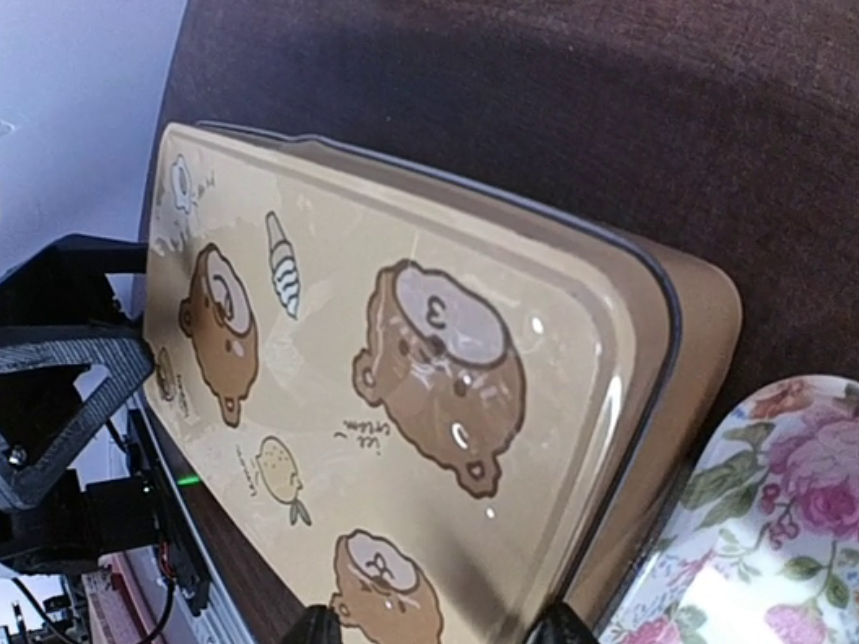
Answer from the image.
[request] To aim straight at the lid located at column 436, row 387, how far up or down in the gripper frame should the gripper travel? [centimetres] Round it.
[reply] up 4 cm
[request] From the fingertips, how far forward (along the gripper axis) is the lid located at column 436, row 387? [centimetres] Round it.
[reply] 2 cm
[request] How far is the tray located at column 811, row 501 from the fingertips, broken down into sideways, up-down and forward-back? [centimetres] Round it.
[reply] right 8 cm / up 2 cm / forward 1 cm
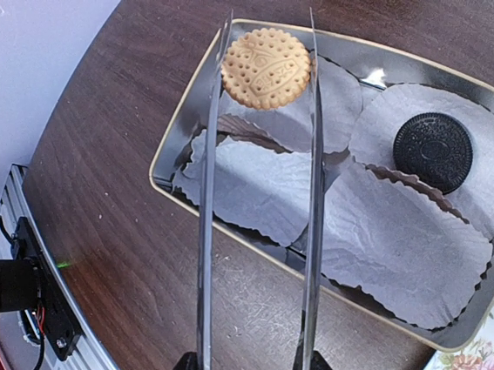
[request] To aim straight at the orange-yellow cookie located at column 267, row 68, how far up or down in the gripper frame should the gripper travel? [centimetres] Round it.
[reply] up 10 cm
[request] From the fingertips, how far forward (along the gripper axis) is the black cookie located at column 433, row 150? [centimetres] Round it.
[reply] 7 cm
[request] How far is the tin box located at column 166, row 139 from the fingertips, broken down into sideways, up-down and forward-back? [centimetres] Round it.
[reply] left 5 cm / up 6 cm / forward 11 cm
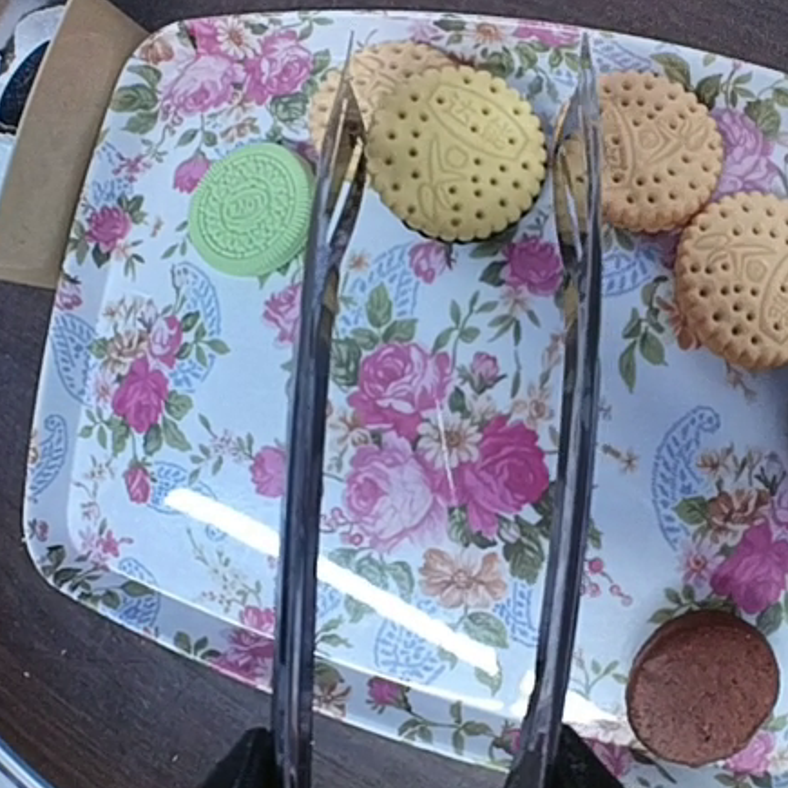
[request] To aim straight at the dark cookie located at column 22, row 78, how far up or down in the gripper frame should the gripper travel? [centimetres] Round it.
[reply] up 14 cm
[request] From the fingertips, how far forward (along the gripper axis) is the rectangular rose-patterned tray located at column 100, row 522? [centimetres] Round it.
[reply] 11 cm
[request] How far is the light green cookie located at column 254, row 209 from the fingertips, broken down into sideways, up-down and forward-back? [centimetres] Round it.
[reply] left 5 cm / up 8 cm / forward 13 cm
